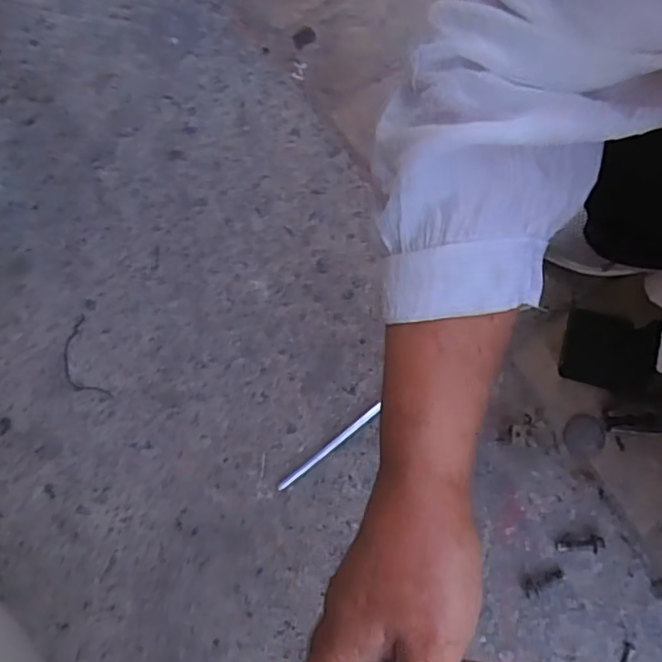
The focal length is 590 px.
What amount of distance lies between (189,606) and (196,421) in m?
0.153

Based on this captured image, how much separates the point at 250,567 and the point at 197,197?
341mm

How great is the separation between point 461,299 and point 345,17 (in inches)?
18.69

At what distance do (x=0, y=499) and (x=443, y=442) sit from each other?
0.435 metres

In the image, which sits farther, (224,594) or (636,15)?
(224,594)

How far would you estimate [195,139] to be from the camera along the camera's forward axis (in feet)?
1.892

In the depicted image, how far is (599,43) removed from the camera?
22.2 cm

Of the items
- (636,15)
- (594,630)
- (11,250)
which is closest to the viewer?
(636,15)

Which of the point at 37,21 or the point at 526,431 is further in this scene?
the point at 37,21

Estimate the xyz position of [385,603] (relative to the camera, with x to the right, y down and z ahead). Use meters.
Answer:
(0.022, 0.111, 0.240)

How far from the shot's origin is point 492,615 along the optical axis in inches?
19.33

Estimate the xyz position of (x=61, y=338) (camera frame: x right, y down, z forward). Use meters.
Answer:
(-0.245, 0.007, 0.539)

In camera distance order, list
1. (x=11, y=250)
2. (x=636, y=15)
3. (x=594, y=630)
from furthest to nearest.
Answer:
(x=11, y=250)
(x=594, y=630)
(x=636, y=15)

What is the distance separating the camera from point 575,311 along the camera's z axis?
1.830ft

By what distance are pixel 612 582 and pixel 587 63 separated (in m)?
0.441

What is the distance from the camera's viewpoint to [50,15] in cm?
60.8

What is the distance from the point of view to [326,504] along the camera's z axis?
19.96 inches

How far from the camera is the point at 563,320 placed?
55.5 cm

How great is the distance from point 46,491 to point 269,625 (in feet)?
0.731

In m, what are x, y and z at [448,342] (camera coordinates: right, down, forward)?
(0.050, 0.005, 0.254)

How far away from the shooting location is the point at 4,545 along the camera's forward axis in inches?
19.72

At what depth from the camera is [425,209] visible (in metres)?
0.254

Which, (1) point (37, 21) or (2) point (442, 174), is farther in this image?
(1) point (37, 21)
